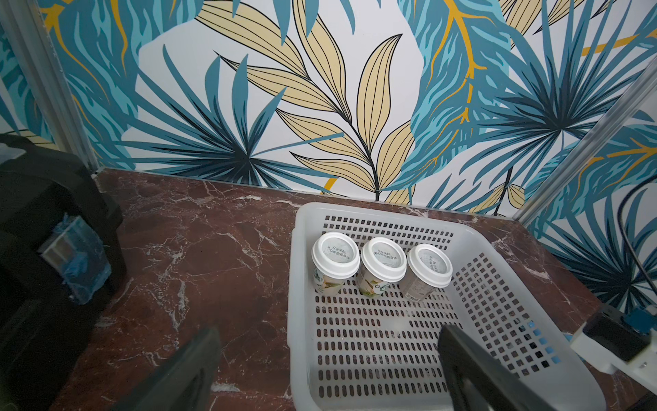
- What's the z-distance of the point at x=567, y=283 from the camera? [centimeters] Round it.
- The depth is 56 cm.
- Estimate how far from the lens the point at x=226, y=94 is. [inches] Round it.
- About 18 in.
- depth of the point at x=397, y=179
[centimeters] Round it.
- That's 63 cm.
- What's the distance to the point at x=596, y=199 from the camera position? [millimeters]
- I'd estimate 621 mm.
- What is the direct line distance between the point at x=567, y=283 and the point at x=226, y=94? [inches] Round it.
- approx 35 in
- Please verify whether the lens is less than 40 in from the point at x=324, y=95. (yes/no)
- yes
